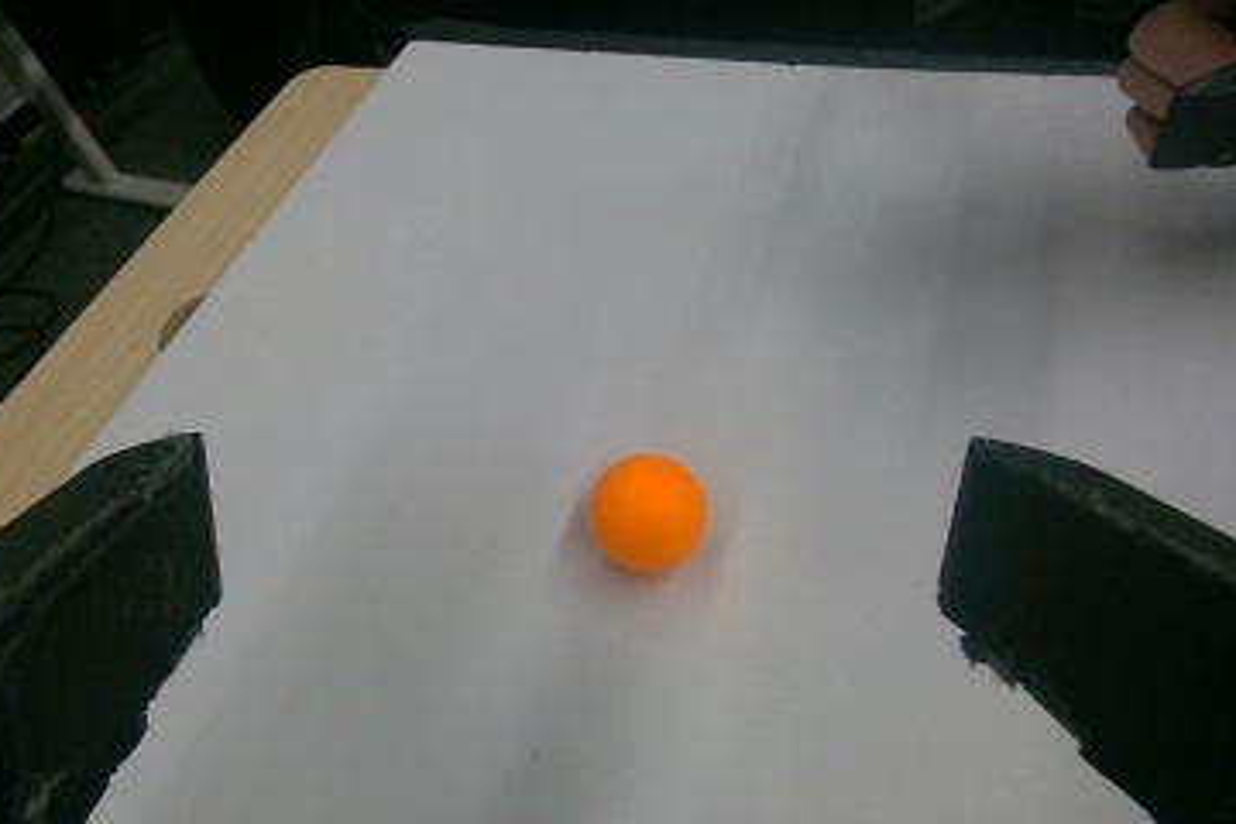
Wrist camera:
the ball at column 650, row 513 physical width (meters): 0.040
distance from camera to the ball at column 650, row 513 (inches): 9.5
